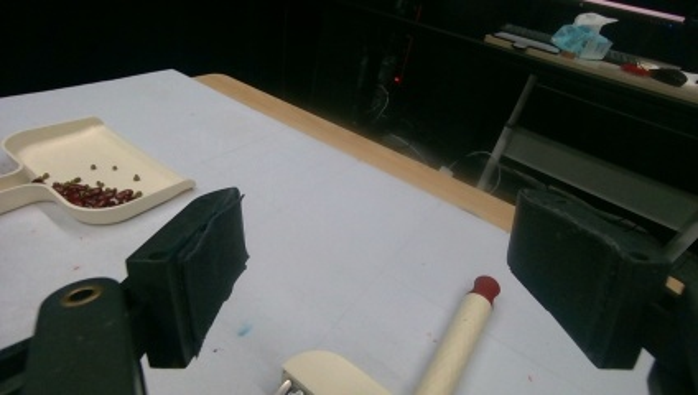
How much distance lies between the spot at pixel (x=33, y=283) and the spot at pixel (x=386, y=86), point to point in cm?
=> About 182.4 cm, straight-line.
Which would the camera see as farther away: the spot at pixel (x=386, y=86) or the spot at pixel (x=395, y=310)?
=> The farther one is the spot at pixel (x=386, y=86).
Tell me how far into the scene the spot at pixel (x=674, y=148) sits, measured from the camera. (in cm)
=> Maybe 125.3 cm.
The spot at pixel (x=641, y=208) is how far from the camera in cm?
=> About 137.2 cm.
